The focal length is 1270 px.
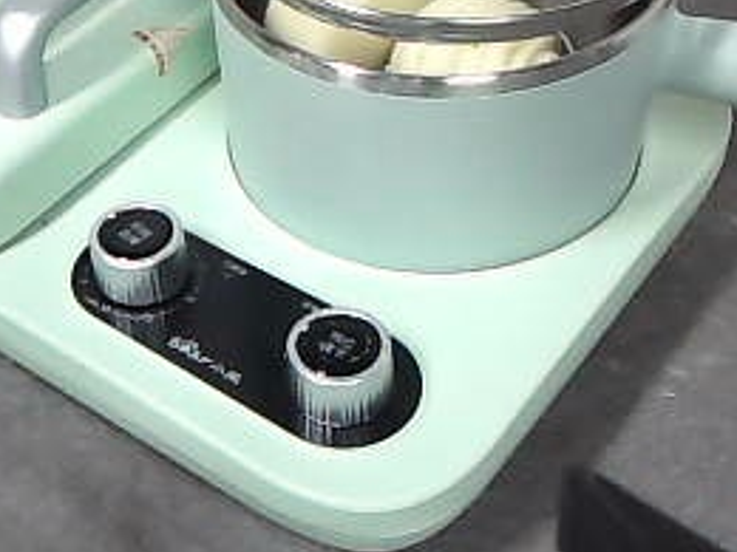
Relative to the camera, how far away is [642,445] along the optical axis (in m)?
0.47

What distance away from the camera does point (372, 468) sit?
0.39 meters

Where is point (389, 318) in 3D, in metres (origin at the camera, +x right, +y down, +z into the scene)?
(0.007, 0.014, 0.433)

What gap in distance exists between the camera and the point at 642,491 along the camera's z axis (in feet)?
1.48

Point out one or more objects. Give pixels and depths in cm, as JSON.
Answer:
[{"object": "ridged bun", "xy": [469, 60], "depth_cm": 39.5}]

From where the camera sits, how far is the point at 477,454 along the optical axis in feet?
1.30

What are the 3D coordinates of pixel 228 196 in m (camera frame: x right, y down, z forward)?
(-0.052, -0.030, 0.474)

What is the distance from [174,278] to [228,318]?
2.3 centimetres

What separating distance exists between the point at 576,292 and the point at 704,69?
83 millimetres

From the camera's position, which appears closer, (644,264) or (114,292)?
(114,292)

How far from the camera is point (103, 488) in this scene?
1.470 ft

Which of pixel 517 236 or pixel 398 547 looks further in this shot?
pixel 517 236

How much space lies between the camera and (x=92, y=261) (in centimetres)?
44.3

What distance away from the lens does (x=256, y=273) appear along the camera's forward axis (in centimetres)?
44.5

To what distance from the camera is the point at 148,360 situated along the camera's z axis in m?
0.42

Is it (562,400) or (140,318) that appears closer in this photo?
(140,318)

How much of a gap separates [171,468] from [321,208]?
10.8 cm

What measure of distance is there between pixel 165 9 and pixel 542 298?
7.30 inches
